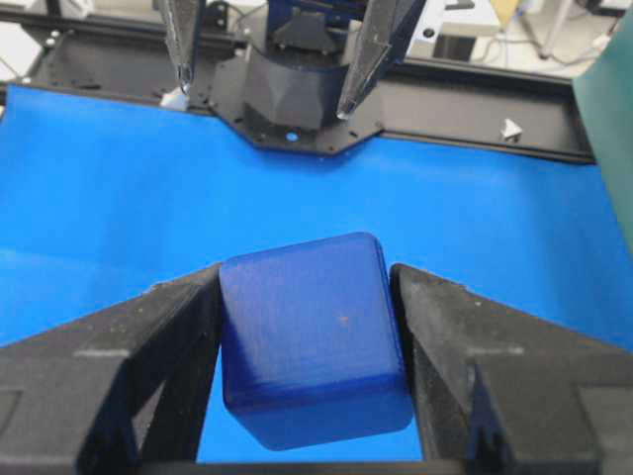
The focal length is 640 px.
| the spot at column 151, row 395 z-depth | 10.4 cm |
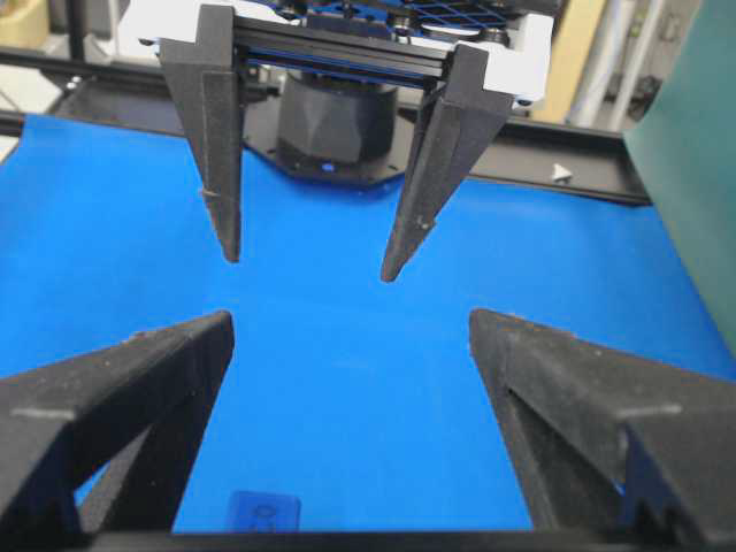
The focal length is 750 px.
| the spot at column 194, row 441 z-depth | 13.4 cm |
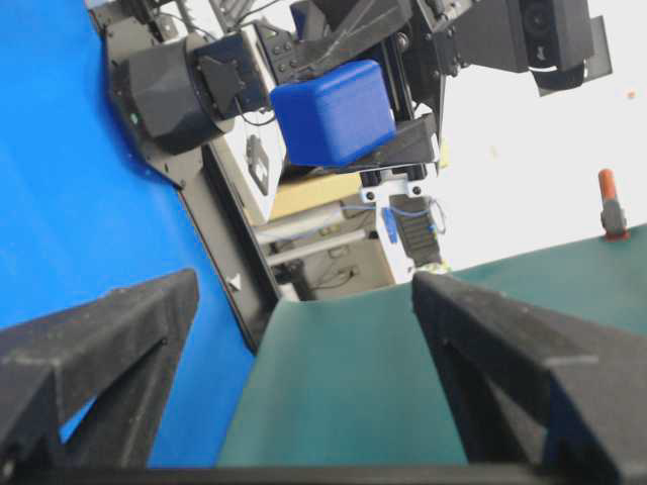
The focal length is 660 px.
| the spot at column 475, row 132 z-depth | 251.8 cm |
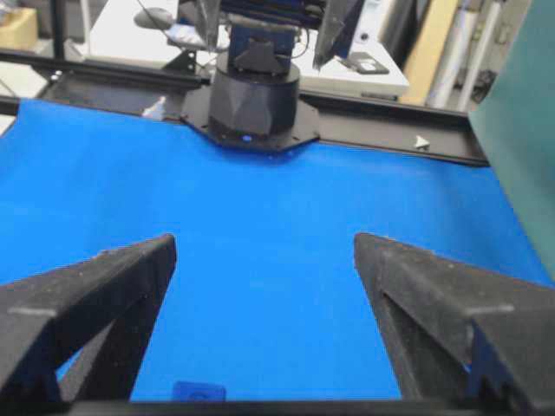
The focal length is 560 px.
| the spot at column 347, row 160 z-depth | 76.5 cm |
